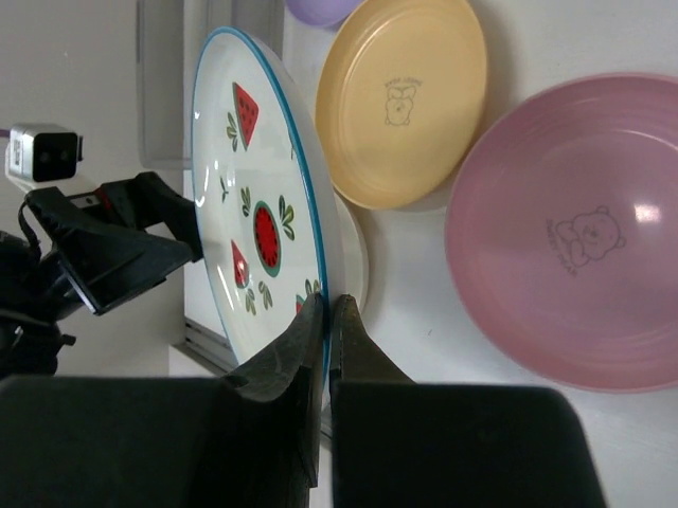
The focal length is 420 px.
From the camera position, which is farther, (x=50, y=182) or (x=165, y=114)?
(x=165, y=114)

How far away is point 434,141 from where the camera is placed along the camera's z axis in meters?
0.36

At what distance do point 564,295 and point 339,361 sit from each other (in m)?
0.26

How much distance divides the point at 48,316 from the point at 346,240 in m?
0.29

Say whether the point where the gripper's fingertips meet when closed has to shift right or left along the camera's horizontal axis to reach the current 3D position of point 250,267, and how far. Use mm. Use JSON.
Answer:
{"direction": "left", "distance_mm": 50}

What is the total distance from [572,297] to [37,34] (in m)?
0.81

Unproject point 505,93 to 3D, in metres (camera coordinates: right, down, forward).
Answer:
(0.120, -0.120, 0.316)

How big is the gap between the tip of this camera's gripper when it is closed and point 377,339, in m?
0.29

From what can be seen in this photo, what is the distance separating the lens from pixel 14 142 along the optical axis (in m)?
0.33

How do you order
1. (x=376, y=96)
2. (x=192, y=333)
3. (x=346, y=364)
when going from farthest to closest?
(x=192, y=333) > (x=376, y=96) > (x=346, y=364)

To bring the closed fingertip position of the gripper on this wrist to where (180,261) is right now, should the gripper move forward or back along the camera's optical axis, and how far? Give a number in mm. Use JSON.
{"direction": "forward", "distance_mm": 149}

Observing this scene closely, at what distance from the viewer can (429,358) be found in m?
0.38

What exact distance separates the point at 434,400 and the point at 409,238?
36.1cm

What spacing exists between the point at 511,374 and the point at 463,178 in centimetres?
15.8

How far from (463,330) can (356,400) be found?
340 mm

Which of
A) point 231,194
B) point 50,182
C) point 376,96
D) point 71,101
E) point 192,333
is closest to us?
point 231,194

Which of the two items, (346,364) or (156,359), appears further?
(156,359)

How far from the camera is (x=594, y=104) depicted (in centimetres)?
27.0

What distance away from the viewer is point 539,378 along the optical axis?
0.31 m

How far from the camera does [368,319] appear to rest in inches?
17.11

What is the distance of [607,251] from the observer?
0.888ft

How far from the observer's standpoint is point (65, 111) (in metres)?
0.67

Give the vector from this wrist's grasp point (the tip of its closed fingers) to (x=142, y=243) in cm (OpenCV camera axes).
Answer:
(-14.2, -2.4, 14.8)

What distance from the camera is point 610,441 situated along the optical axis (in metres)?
0.28

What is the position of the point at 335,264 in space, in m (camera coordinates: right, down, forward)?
(-0.004, 0.004, 0.136)

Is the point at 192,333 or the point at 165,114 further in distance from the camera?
the point at 192,333

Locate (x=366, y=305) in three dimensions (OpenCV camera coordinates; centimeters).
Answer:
(1.8, 5.7, 43.6)
